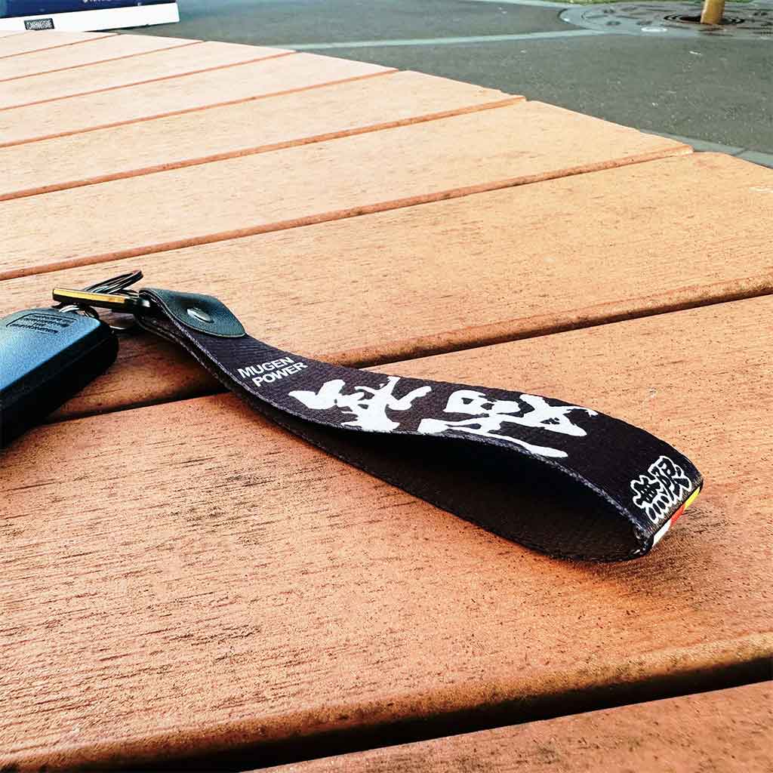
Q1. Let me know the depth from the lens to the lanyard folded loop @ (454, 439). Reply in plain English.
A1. The distance from the camera to the lanyard folded loop @ (454, 439) is 10.5 inches.

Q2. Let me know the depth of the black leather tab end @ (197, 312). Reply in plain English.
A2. The distance from the camera to the black leather tab end @ (197, 312) is 13.4 inches.

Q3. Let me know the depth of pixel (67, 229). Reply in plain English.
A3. The distance from the camera to pixel (67, 229) is 17.6 inches.

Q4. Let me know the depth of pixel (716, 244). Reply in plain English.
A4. The distance from the camera to pixel (716, 244) is 14.9 inches.

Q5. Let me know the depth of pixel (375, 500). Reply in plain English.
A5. The distance from the camera to pixel (375, 500) is 10.7 inches.

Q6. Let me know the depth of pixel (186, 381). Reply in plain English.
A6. The distance from the camera to pixel (186, 381) is 12.9 inches.

